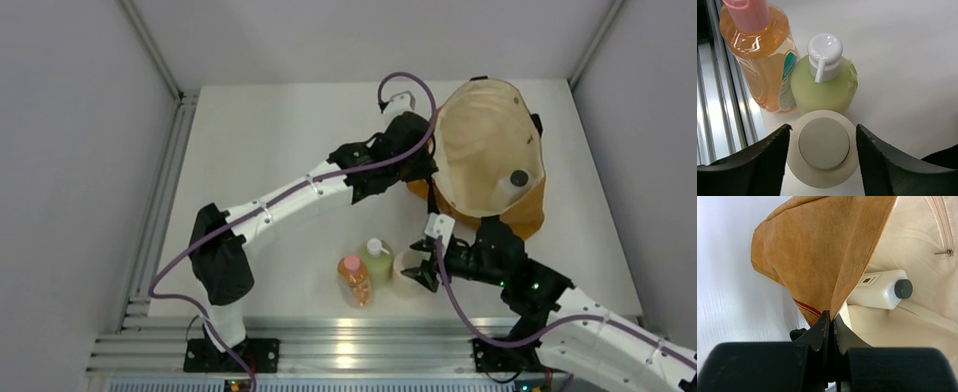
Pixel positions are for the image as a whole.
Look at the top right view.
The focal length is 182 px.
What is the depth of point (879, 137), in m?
0.293
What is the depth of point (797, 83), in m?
0.192
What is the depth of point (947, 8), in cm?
40.2
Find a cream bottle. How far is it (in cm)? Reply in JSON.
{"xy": [823, 146], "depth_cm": 13.6}
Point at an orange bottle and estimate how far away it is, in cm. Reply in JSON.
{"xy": [757, 60], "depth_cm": 16.4}
